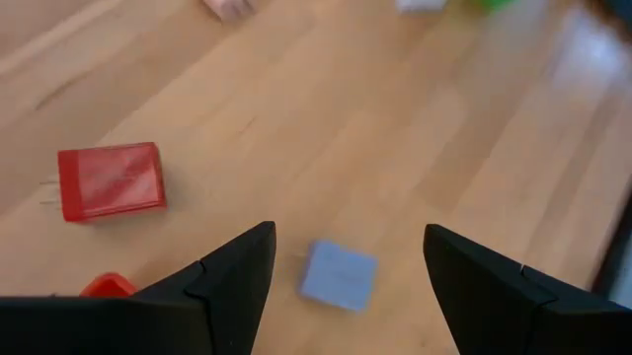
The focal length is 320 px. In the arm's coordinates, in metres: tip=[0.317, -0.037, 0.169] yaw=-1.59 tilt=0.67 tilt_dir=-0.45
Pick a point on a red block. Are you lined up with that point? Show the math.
Red block: at (112, 182)
Where the gripper would land if lowered straight down: (267, 252)
Offset right in the picture: about -0.109 m
Offset up in the picture: about 0.041 m
Picture right, in the arm's axes = (cos(yaw), sin(yaw)) = (cos(-1.59), sin(-1.59)) = (-0.019, -1.000)
Picture up, in the arm's axes = (-sin(yaw), cos(yaw)) = (1.000, -0.019)
Move = offset right * picture right + offset up * picture up = -0.109 * (-0.019, -1.000) + 0.041 * (1.000, -0.019) = (0.043, 0.108) m
New position = tip + move = (0.317, -0.037) + (0.043, 0.108) = (0.360, 0.071) m
Distance to move = sqrt(0.043^2 + 0.108^2) = 0.116 m
Lined up (within 0.02 m)? 0.116 >= 0.02, so no
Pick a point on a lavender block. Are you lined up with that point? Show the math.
Lavender block: at (338, 274)
Where the gripper would land if lowered straight down: (267, 252)
Offset right in the picture: about 0.053 m
Offset up in the picture: about -0.018 m
Picture right, in the arm's axes = (cos(yaw), sin(yaw)) = (cos(-1.59), sin(-1.59)) = (-0.019, -1.000)
Picture up, in the arm's axes = (-sin(yaw), cos(yaw)) = (1.000, -0.019)
Move = offset right * picture right + offset up * picture up = 0.053 * (-0.019, -1.000) + (-0.018) * (1.000, -0.019) = (-0.019, -0.053) m
New position = tip + move = (0.317, -0.037) + (-0.019, -0.053) = (0.298, -0.090) m
Distance to move = sqrt((-0.019)^2 + (-0.053)^2) = 0.056 m
Lined up (within 0.02 m)? 0.056 >= 0.02, so no
